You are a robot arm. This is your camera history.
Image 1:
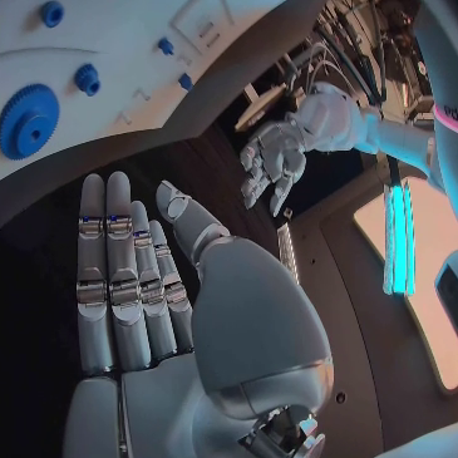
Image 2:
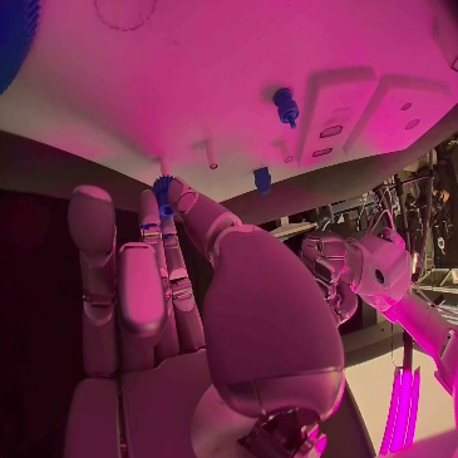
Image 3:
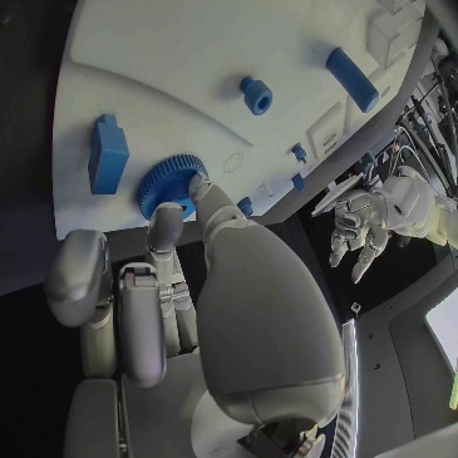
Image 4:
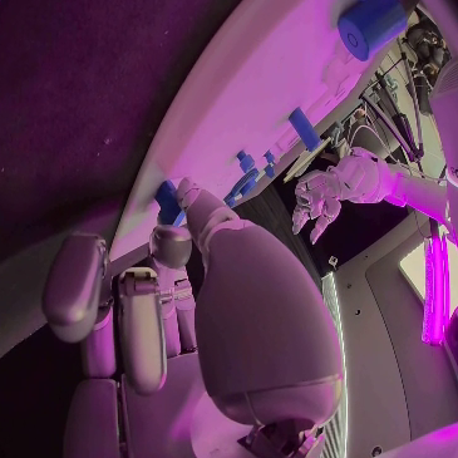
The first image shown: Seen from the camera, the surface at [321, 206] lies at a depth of 292.5 centimetres.
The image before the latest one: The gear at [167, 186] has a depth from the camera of 11.2 centimetres.
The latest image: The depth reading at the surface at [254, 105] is 9.8 centimetres.
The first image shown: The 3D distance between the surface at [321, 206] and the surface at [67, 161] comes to 338.8 centimetres.
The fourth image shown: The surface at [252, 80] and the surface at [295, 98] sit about 7.8 centimetres from each other.
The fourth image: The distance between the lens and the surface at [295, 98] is 13.1 centimetres.
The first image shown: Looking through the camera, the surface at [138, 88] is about 18.6 centimetres away.
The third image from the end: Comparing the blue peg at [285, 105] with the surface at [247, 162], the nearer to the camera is the blue peg at [285, 105].
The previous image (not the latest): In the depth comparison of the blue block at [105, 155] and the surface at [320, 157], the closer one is the blue block at [105, 155].
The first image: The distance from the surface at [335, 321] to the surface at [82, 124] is 188.2 centimetres.
